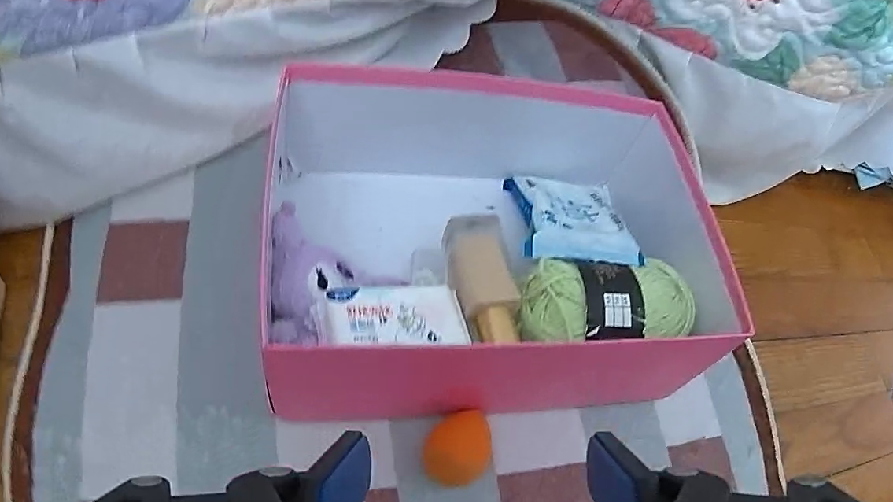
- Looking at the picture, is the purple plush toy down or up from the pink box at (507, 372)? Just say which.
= up
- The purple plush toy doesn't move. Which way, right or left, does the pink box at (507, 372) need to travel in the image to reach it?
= left
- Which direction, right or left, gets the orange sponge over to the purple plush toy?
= left
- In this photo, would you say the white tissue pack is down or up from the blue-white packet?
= down
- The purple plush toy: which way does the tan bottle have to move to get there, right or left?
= left
